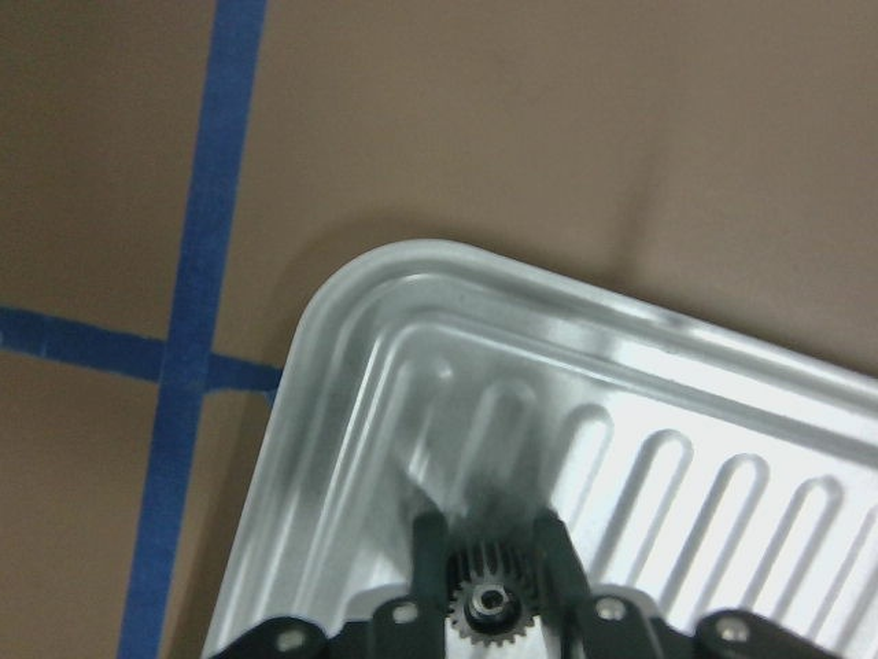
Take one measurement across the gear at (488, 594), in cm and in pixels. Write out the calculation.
True size: about 1.6 cm
Edge pixels: (452, 594), (535, 594)
Size in pixels = 535 - 452 = 83 px
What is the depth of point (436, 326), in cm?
13.7
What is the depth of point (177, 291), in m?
0.14
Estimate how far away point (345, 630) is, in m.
0.11
